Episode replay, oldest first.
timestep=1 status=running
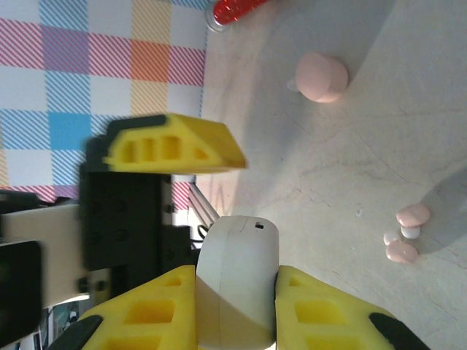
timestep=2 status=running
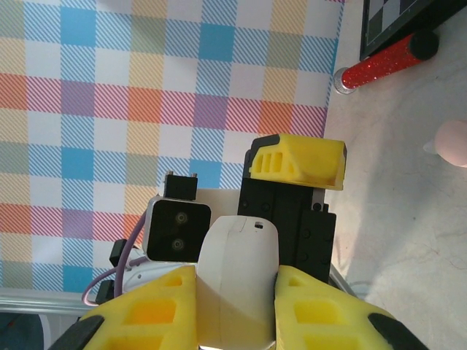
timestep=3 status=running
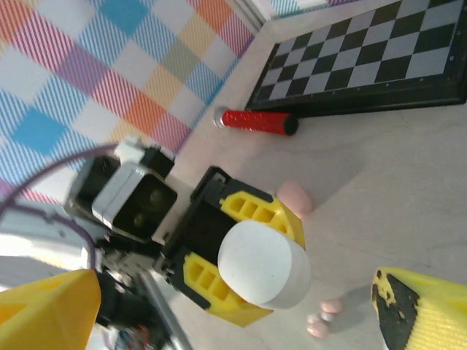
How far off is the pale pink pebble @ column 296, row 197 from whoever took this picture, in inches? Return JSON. {"estimate_in": 16.3}
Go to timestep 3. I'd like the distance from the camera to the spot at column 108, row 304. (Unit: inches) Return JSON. {"estimate_in": 18.9}
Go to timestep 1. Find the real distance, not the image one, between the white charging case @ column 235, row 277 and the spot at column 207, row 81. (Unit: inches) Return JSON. {"estimate_in": 24.4}
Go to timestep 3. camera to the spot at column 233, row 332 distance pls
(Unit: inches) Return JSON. {"estimate_in": 16.0}
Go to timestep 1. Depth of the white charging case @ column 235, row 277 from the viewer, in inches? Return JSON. {"estimate_in": 3.2}
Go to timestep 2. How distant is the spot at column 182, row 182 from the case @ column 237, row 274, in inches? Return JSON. {"estimate_in": 5.0}
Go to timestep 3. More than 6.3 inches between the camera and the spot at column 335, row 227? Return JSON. {"estimate": true}
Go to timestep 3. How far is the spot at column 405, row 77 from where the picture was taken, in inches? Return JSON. {"estimate_in": 14.5}
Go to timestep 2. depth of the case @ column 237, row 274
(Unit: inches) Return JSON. {"estimate_in": 3.3}
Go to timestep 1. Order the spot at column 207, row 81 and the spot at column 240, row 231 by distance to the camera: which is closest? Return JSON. {"estimate": "spot at column 240, row 231"}
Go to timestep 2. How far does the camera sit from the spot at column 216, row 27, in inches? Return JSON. {"estimate_in": 28.6}
